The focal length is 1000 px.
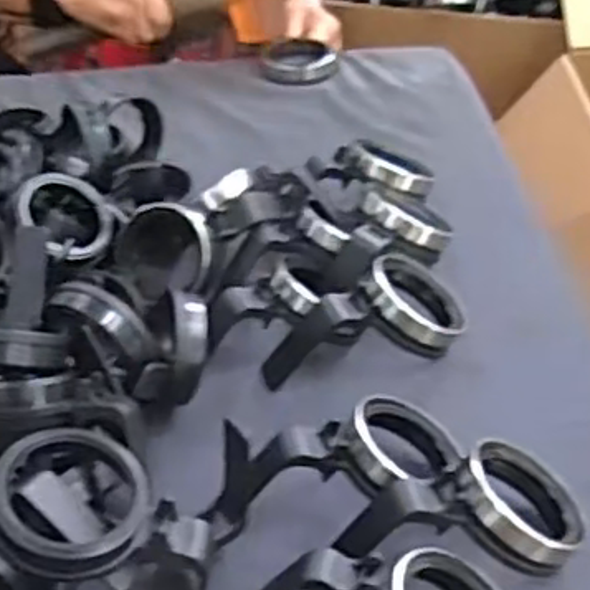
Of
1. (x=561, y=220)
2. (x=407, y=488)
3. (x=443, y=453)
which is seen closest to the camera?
(x=407, y=488)

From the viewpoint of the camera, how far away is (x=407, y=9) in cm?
133.3

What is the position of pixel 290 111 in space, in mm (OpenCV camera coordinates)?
(-5, -171, 938)

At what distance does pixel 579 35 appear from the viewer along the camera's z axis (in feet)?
3.99

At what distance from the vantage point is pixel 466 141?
852 mm

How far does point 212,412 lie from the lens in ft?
2.05

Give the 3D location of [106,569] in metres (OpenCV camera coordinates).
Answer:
(-0.085, 0.123, 0.443)

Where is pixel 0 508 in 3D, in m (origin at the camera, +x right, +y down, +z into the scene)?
(-0.129, 0.093, 0.430)

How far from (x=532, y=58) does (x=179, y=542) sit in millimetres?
934

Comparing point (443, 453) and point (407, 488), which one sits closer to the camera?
point (407, 488)

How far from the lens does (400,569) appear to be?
1.522 ft

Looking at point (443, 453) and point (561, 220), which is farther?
point (561, 220)

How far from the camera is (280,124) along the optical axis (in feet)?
3.03

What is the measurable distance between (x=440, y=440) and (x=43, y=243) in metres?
0.27

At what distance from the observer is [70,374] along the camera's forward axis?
0.54 m

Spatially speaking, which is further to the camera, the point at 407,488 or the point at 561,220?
the point at 561,220

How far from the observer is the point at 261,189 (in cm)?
72.1

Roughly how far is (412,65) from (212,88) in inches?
7.63

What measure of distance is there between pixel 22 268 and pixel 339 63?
46.7 cm

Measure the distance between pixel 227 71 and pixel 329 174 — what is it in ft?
0.91

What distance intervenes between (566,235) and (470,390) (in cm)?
39.3

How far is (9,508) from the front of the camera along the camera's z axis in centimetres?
43.1

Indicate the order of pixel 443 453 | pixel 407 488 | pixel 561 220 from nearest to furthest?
pixel 407 488
pixel 443 453
pixel 561 220
